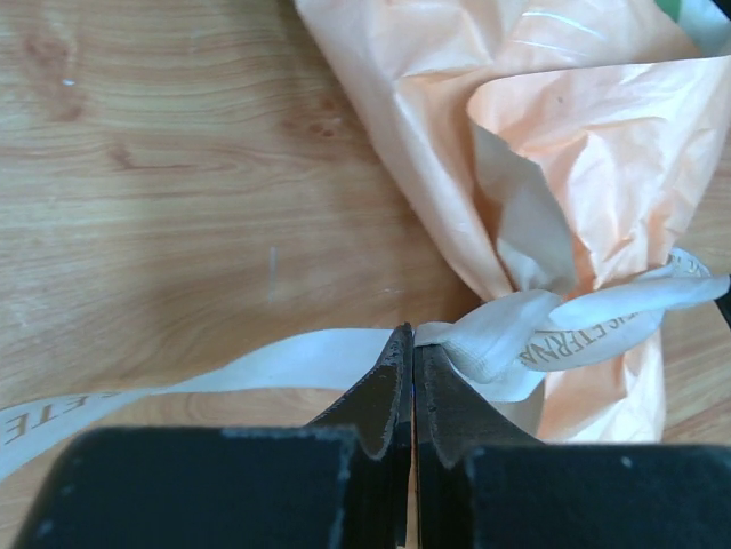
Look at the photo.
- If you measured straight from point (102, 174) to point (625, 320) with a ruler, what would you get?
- ~201 millimeters
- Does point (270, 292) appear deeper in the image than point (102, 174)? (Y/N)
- Y
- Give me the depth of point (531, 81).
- ~173 millimeters
